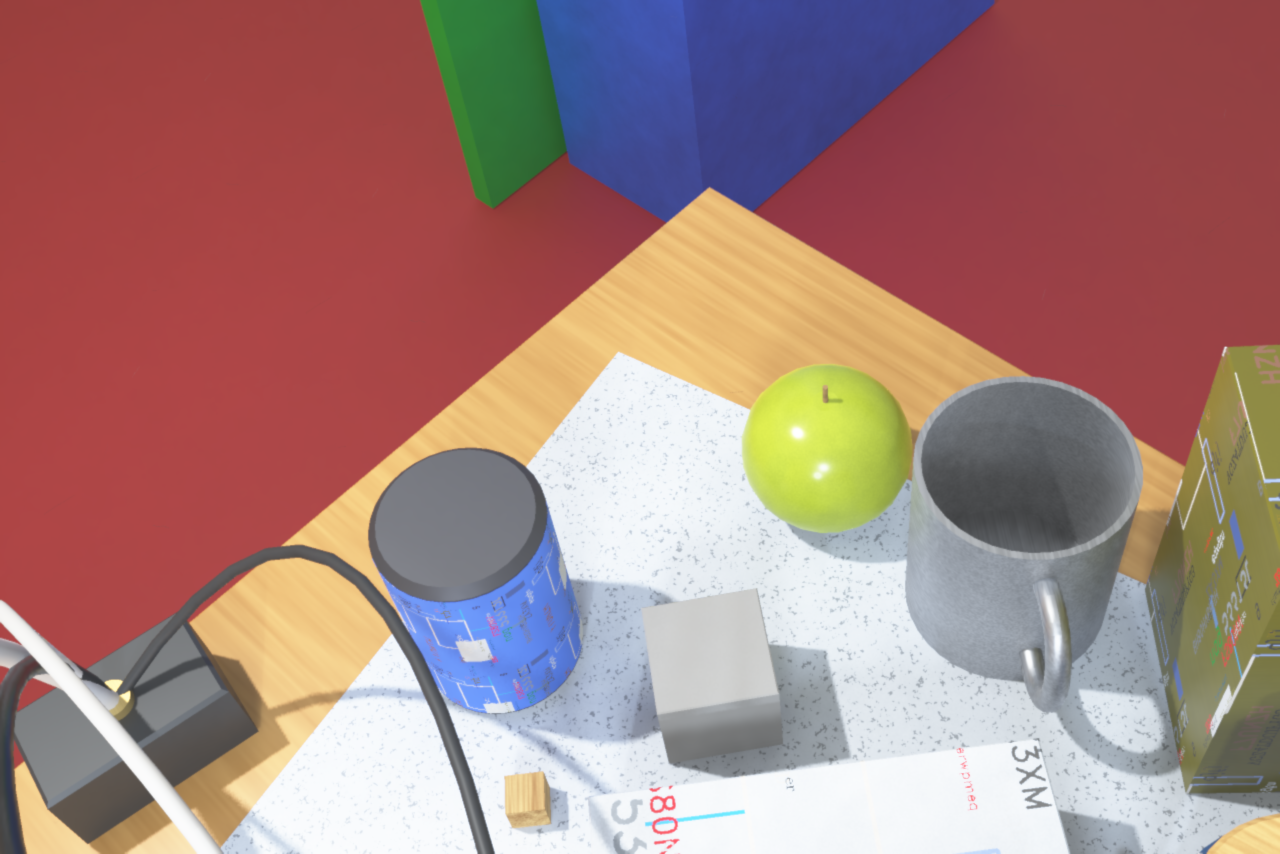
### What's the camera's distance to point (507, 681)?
24.7 in.

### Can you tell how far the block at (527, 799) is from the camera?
24.1 in.

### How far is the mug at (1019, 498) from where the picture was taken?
26.5 in.

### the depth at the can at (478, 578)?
22.4 in.

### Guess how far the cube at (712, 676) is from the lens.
23.6 in.

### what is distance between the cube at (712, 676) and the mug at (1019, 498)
7.0 in.

